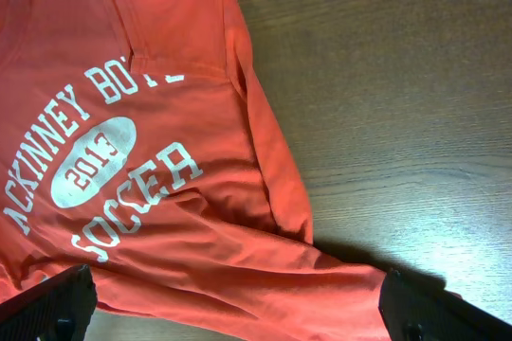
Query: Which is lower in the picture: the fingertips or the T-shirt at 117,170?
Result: the fingertips
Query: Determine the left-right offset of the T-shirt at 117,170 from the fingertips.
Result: left 139 millimeters
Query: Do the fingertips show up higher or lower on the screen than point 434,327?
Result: higher
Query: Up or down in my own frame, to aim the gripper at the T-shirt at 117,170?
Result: down
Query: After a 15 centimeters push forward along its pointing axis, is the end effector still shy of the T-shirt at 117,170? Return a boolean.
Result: true
